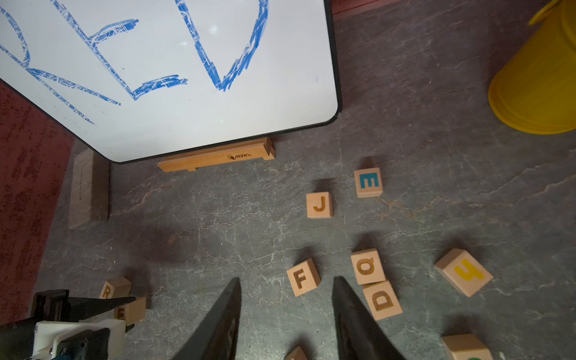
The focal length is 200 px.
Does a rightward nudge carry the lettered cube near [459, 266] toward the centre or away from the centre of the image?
Away from the centre.
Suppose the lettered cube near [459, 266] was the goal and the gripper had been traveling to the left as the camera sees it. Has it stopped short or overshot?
Overshot.
